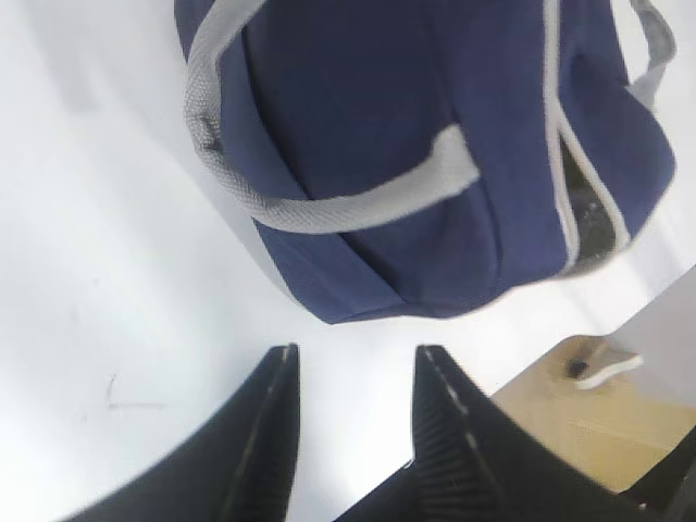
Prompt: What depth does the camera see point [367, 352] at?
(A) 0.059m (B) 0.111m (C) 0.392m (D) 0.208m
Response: C

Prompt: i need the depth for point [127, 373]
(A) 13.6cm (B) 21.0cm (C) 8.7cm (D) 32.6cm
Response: D

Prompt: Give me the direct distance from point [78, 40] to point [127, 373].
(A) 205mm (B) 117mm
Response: A

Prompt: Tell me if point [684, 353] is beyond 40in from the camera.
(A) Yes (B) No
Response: A

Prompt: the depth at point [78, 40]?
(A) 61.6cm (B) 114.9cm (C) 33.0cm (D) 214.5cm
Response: C

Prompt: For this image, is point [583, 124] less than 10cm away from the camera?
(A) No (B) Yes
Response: A

